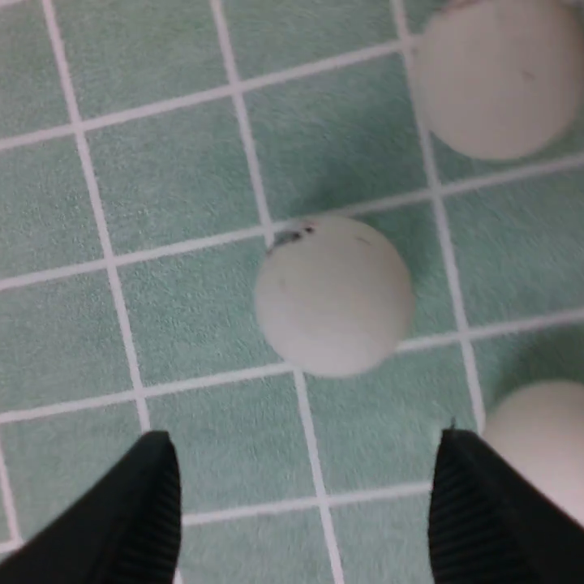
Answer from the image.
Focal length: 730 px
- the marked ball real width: 1.6 inches
